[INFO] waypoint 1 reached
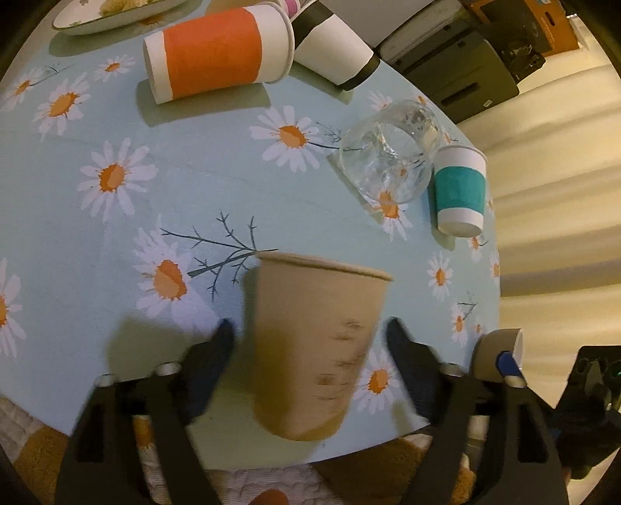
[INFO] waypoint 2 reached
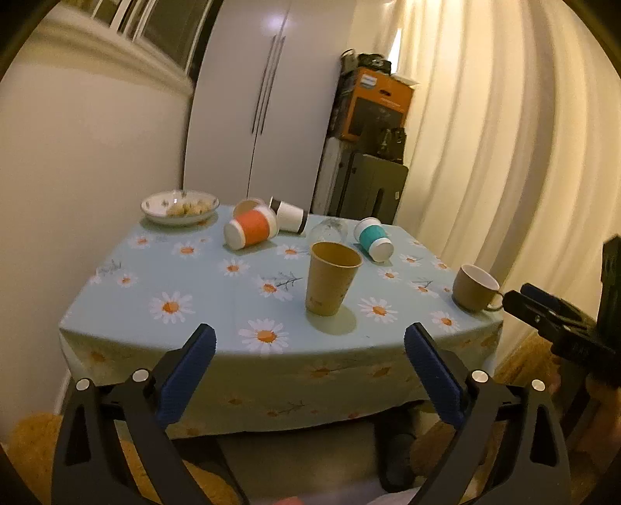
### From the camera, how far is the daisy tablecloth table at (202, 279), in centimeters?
34.5 centimeters

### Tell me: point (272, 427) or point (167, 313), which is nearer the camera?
point (167, 313)

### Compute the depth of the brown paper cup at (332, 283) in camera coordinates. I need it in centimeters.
30.3 centimeters

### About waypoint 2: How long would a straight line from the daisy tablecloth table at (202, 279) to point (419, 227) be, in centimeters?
132.7 centimeters

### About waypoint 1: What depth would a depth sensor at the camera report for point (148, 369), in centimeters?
10.3 centimeters

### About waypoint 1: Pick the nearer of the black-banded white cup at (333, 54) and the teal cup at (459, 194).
the black-banded white cup

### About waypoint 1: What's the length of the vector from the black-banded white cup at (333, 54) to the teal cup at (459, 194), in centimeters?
18.8 centimeters

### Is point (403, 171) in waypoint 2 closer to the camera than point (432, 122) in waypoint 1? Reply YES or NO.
NO

